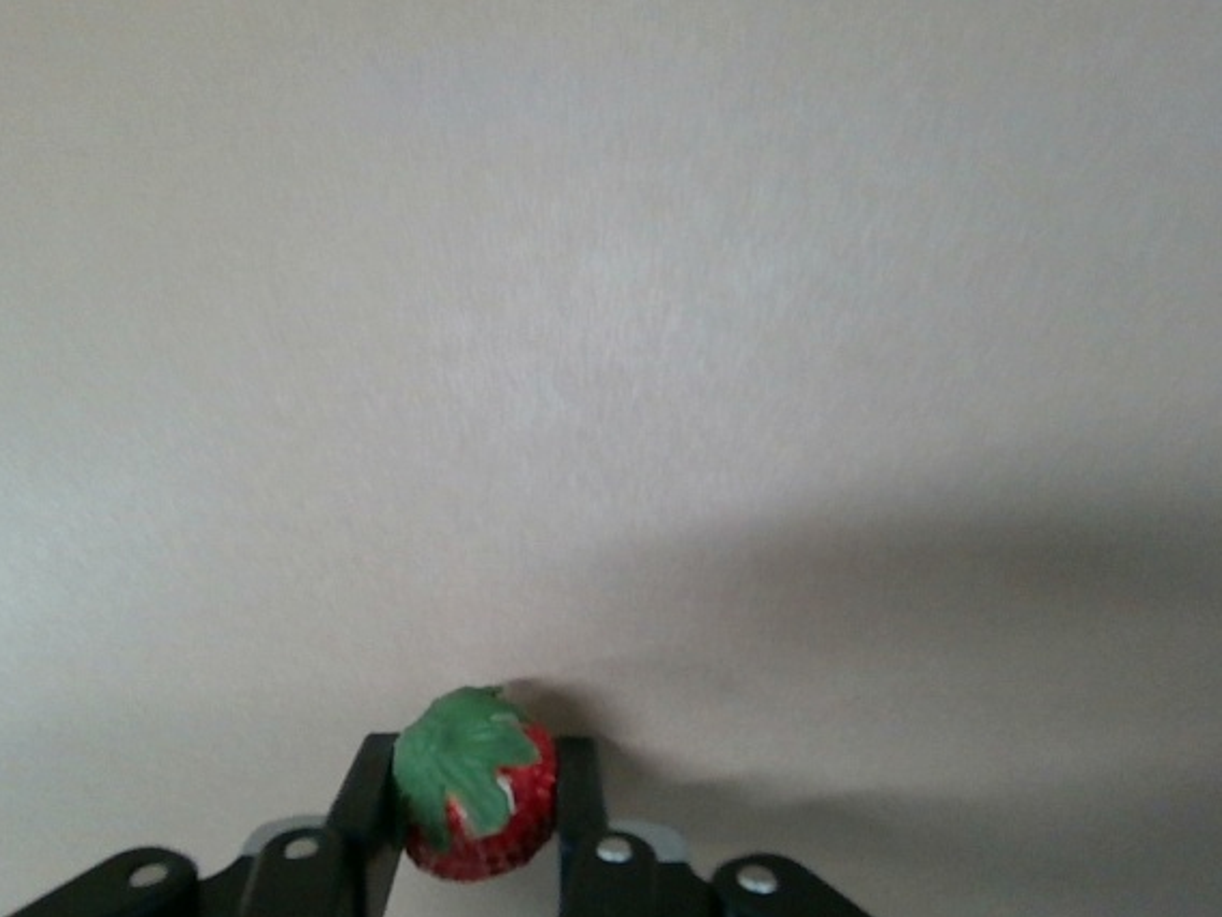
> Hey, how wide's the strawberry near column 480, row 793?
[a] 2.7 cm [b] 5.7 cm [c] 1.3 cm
a
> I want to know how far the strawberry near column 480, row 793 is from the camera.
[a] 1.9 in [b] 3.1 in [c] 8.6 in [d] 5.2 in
d
